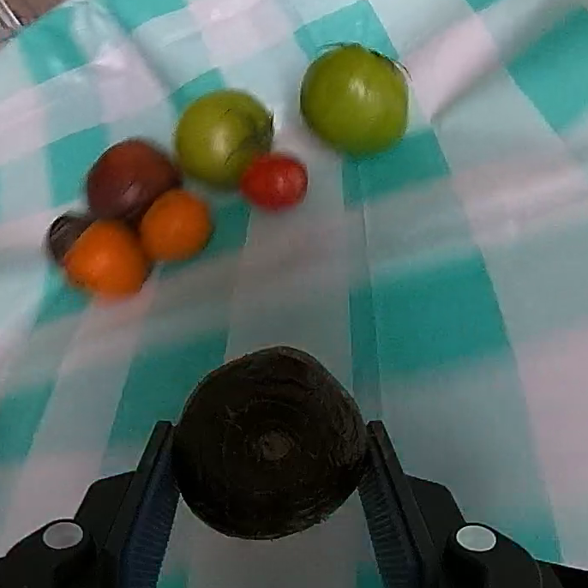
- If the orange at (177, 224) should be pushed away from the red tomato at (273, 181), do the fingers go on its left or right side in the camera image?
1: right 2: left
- 1
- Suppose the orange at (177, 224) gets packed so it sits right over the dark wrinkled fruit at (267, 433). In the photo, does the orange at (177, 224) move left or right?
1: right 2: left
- 1
